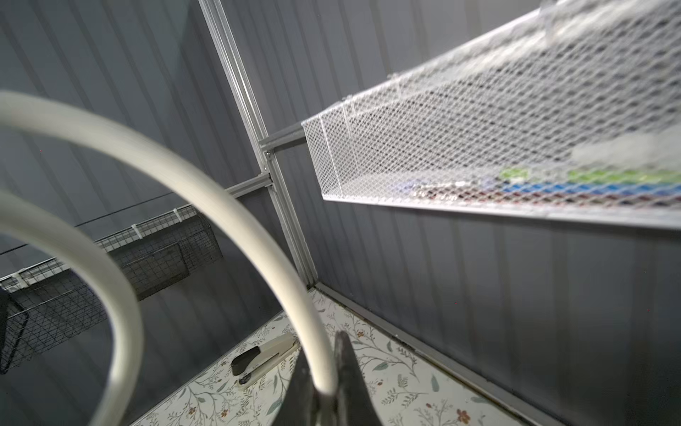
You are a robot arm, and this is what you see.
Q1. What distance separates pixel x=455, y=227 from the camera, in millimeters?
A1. 343

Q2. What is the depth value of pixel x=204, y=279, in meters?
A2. 0.672

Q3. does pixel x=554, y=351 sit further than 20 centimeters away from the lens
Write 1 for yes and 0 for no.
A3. 1

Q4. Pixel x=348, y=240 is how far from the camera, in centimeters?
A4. 59.8

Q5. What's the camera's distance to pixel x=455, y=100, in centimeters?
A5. 24.6

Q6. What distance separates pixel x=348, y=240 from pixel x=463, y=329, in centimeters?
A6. 28.9

